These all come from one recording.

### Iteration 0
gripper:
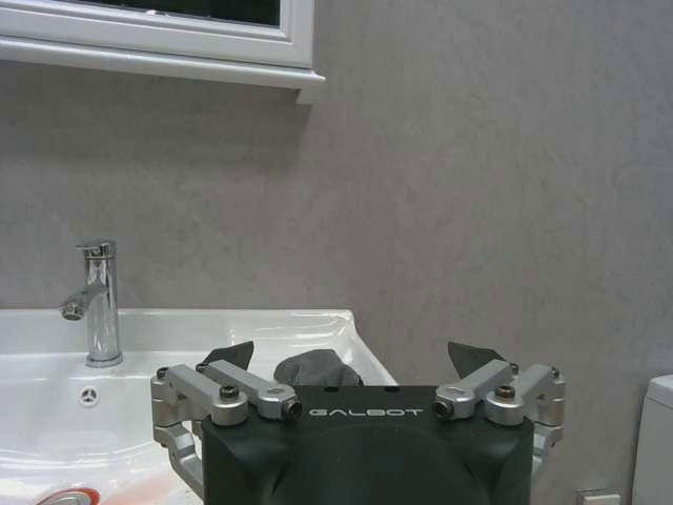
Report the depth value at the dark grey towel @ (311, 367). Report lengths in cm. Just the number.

52.2

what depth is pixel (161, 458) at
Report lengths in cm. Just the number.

55.9

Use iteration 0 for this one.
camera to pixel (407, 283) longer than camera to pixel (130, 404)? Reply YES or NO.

YES


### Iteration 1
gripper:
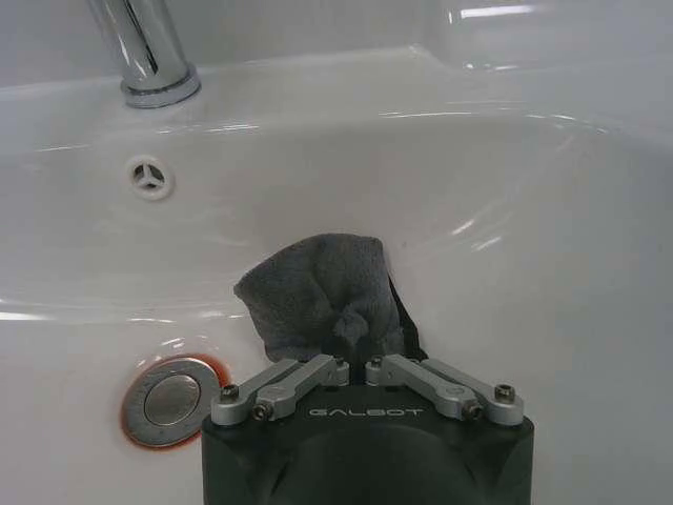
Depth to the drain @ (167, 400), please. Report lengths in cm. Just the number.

24.5

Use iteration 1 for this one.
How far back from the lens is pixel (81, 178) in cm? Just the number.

23.9

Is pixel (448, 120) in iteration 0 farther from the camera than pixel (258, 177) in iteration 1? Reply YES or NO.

YES

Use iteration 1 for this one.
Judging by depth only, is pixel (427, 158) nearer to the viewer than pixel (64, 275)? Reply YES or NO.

YES

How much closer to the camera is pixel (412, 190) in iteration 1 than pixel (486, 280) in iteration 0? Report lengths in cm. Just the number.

56.2

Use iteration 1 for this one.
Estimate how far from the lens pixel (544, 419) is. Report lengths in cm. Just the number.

22.1

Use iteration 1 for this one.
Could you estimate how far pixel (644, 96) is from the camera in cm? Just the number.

19.7

